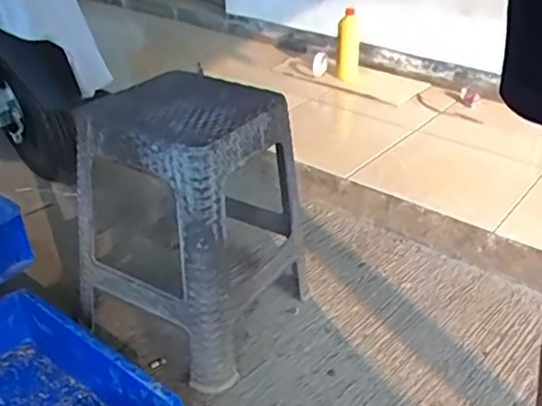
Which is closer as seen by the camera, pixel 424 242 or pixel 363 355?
pixel 363 355

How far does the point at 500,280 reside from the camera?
1.396 metres

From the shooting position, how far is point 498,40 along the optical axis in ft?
6.490

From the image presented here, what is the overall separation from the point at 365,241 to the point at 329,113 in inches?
31.74

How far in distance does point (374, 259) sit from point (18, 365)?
81.9 cm

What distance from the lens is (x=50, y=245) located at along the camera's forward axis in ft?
4.877

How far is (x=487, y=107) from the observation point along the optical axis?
1.998 m

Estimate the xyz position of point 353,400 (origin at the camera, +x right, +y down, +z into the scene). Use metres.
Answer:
(0.150, 0.360, 1.092)

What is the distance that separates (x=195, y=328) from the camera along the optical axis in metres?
1.056

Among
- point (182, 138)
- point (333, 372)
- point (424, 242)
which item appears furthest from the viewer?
point (424, 242)

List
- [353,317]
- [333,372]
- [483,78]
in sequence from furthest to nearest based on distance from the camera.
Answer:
[483,78], [353,317], [333,372]

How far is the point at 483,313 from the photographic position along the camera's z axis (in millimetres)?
1306

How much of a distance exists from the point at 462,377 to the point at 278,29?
195.8 centimetres

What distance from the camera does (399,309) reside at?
131.5 cm

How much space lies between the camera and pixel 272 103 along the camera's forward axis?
1.070 m

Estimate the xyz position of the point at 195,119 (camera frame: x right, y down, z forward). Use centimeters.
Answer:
(-12.7, -14.0, 100.1)

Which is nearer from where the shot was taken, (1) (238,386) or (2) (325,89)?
(1) (238,386)

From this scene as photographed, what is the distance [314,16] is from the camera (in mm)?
2447

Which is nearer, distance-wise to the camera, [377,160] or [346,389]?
[346,389]

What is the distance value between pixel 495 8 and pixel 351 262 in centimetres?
106.9

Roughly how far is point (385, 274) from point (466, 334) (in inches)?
9.65

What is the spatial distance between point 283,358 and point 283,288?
223 mm

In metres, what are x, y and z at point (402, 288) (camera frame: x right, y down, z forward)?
(0.306, 0.197, 1.377)
